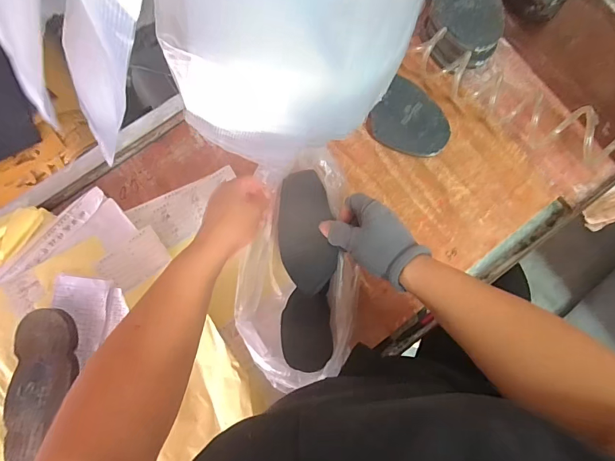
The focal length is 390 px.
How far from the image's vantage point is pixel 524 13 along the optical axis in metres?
0.63

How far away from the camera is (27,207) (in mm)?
600

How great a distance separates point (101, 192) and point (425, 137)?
506 mm

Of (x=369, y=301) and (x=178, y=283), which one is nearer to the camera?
(x=178, y=283)

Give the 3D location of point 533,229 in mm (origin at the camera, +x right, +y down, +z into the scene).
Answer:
(357, -1, 621)

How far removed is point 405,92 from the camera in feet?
1.99

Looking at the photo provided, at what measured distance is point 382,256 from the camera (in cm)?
38.1

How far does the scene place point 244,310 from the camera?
49.2 cm

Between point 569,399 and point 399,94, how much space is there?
47.0 cm

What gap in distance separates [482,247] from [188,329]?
17.62 inches

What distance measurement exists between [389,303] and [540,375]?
0.30m

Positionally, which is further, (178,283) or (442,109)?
(442,109)

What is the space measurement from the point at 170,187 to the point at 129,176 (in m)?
0.07

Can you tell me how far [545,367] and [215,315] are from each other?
1.340 ft

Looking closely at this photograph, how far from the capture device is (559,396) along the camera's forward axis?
0.28 meters

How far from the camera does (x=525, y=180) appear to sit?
24.06 inches

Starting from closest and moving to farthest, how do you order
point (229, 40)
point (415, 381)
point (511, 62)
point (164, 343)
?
point (229, 40)
point (164, 343)
point (415, 381)
point (511, 62)

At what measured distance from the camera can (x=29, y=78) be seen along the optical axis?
41.92 inches

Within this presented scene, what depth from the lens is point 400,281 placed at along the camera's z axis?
369 mm

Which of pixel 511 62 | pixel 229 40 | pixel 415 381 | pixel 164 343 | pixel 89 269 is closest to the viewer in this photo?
pixel 229 40

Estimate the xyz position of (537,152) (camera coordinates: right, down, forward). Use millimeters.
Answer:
(360, -123, 618)

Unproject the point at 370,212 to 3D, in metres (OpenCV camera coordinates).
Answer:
(0.065, -0.019, 0.407)

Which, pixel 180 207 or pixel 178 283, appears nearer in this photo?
pixel 178 283
